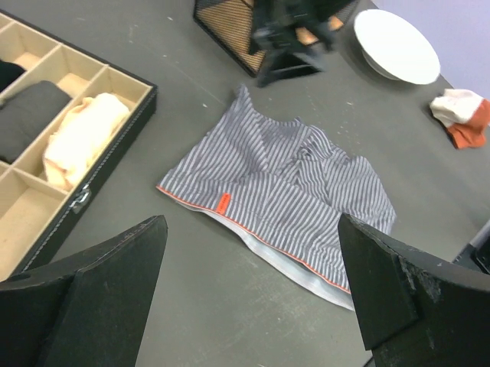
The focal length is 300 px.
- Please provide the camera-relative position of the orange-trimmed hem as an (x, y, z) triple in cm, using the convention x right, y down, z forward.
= (-11.0, 0.4, 36.6)
